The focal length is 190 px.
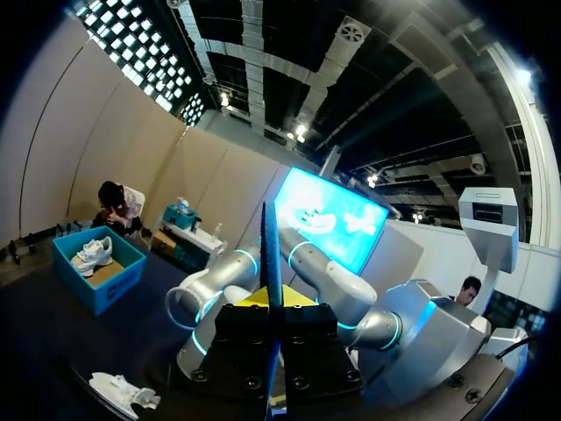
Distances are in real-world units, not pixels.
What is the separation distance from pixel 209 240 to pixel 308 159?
7.27m

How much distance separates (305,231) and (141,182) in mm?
2374

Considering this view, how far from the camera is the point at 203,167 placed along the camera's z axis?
239.3 centimetres

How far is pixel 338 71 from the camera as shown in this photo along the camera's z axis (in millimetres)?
3534

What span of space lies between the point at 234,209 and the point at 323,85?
4530mm

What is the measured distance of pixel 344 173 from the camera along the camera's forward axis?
829.9 cm

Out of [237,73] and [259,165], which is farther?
[237,73]

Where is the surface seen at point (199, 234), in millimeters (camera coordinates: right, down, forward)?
(-894, 223, 1951)

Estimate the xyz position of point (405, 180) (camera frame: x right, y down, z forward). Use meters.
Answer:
(5.271, -1.440, 6.327)

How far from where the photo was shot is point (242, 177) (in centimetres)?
234.6

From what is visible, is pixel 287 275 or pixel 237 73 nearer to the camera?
pixel 287 275

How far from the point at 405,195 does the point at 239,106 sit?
856.9 centimetres

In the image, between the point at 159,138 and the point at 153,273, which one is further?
the point at 159,138

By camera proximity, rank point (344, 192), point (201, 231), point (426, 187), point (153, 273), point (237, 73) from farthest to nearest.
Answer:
1. point (426, 187)
2. point (237, 73)
3. point (201, 231)
4. point (344, 192)
5. point (153, 273)

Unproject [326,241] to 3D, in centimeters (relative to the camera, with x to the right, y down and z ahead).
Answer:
(43.4, 24.4, 163.8)

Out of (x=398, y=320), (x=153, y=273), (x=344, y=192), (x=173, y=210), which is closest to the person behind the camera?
(x=398, y=320)

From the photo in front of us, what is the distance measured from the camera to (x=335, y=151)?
7008 mm

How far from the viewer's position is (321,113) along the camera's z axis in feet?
18.92

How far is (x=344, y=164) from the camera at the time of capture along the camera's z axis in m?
7.88

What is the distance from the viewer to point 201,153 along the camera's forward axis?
2404mm

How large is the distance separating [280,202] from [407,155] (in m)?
5.91

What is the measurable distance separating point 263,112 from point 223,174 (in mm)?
6095

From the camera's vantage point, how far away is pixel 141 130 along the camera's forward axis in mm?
1785
